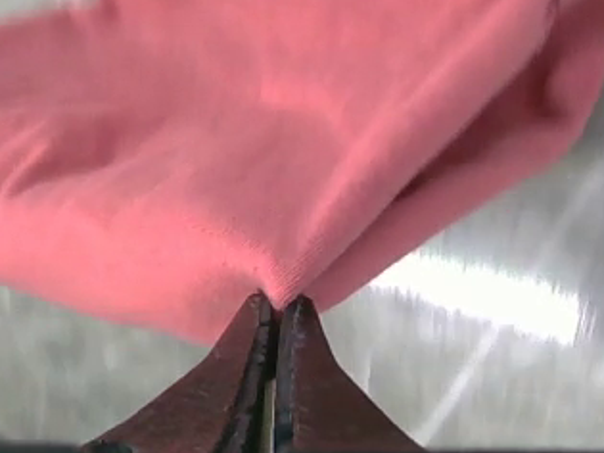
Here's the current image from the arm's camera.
Which has the larger depth value, the spot at (22,158) or the spot at (576,244)? Return JSON.
=> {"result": "spot at (576,244)"}
Which has the larger depth value, the spot at (447,438) or the spot at (420,154)? Return JSON.
=> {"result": "spot at (447,438)"}
Which has the larger depth value, the spot at (474,143) or the spot at (363,340)? Return JSON.
=> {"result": "spot at (363,340)"}
need distance the spot at (576,244) to the spot at (474,143)
Answer in inches. Return JSON.
=> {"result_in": 2.4}
